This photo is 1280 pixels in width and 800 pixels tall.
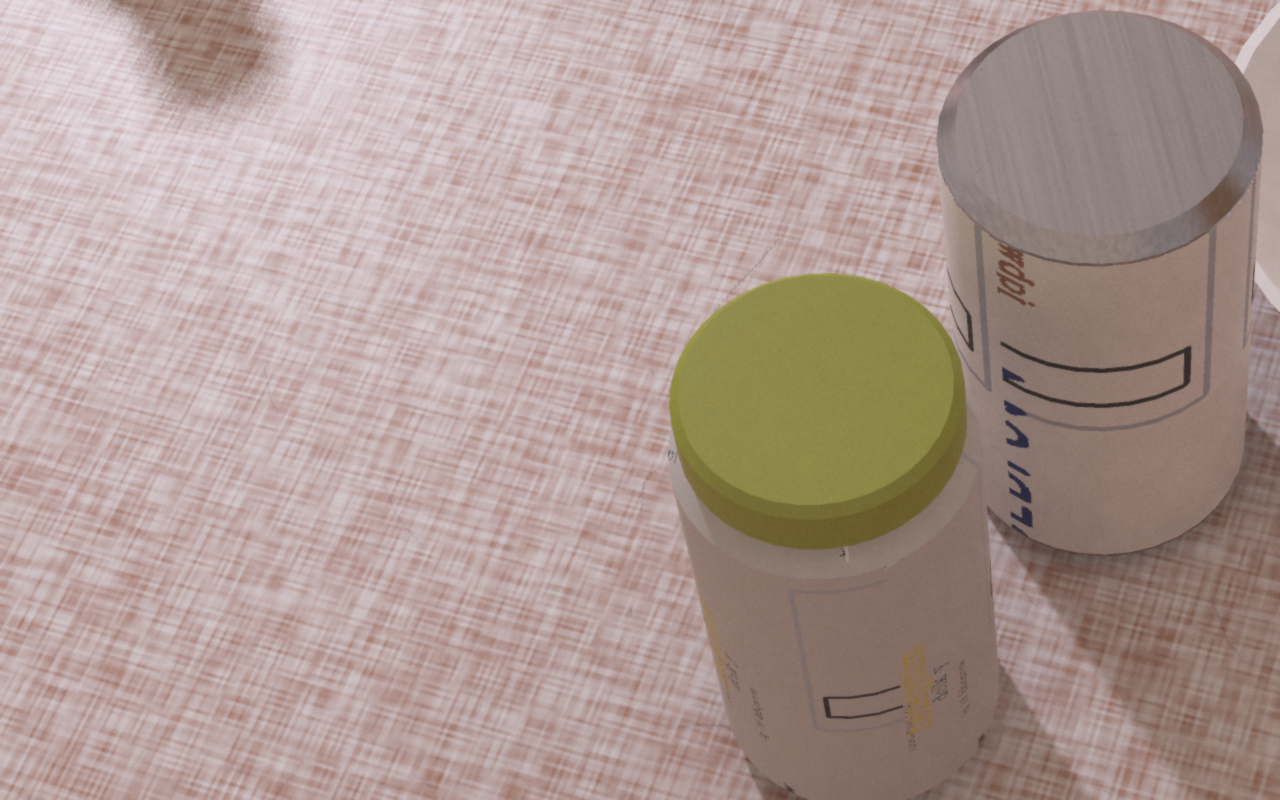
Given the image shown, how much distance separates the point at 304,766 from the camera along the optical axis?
0.686 meters

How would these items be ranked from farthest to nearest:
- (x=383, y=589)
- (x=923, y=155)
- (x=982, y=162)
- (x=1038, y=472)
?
(x=923, y=155)
(x=383, y=589)
(x=1038, y=472)
(x=982, y=162)

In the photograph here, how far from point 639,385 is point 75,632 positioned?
149 mm

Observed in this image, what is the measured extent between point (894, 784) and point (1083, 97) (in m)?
0.155

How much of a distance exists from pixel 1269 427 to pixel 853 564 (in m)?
0.171

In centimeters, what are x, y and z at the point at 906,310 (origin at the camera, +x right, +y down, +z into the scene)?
(5.2, -1.7, 58.0)

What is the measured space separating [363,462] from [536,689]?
0.080 metres

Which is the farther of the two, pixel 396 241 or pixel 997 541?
pixel 396 241

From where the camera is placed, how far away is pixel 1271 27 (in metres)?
0.714

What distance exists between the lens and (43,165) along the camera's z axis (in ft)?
2.619

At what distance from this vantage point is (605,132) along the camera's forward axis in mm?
779

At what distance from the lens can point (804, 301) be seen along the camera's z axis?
0.585 meters

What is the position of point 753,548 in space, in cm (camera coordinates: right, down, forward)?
(2.2, 2.9, 57.5)

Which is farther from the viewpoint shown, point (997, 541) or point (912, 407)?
point (997, 541)

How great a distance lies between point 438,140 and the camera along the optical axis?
785mm

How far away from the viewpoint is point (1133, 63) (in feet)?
2.007

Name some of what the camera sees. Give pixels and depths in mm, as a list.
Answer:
- jar (838,535): 564 mm

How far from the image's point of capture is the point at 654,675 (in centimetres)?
68.7
